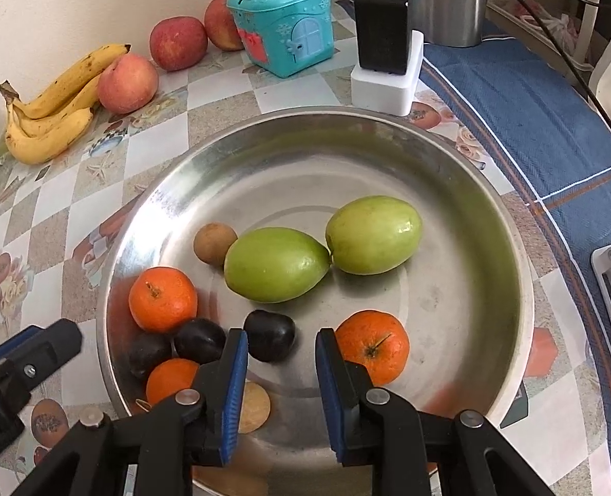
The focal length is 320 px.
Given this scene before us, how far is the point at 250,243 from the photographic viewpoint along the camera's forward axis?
0.505 feet

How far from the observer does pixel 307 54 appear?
0.848 ft

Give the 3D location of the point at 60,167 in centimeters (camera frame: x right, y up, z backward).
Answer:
(-27.9, 9.7, -27.3)

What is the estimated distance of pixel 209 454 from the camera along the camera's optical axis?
62mm

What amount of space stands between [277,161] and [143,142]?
14.8 cm

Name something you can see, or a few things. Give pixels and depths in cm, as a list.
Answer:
- steel bowl (475, 182): 15.5 cm
- small brown fruit (214, 243): 17.3 cm
- teal house-shaped box (285, 25): 22.1 cm
- white block (382, 91): 21.7 cm

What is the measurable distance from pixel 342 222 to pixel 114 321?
0.449 ft

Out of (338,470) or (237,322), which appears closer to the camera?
(338,470)

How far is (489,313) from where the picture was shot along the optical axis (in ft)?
0.46

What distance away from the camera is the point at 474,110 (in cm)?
22.4

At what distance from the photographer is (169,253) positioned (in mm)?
191

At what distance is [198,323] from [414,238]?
11.7cm

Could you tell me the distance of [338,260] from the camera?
6.11 inches

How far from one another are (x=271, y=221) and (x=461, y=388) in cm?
14.7

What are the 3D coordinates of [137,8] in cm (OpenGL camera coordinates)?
(-21.8, 33.4, -29.2)

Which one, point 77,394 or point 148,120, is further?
point 148,120

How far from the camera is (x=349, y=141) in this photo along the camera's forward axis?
19.9 centimetres

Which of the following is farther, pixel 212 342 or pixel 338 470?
pixel 212 342
